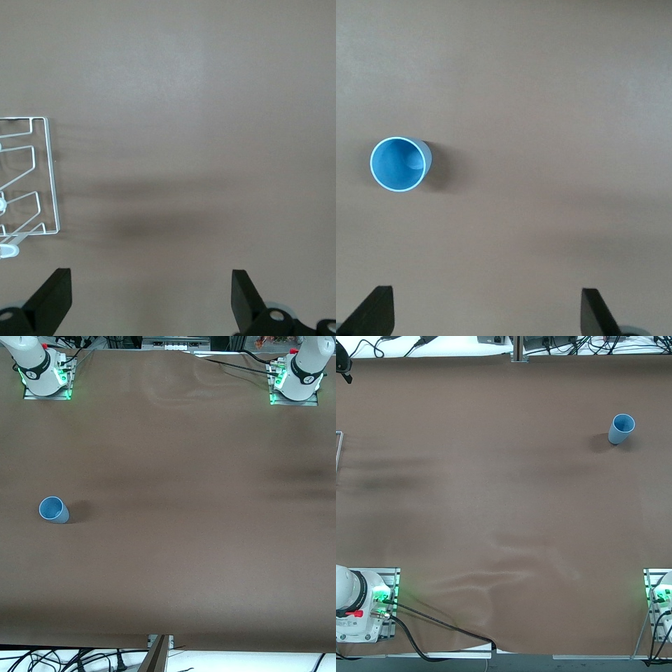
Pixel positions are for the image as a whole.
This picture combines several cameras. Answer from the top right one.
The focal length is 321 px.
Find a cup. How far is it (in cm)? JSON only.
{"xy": [399, 164], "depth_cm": 52.9}
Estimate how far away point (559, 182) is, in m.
0.570
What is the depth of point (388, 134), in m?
0.542
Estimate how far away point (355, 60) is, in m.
0.516
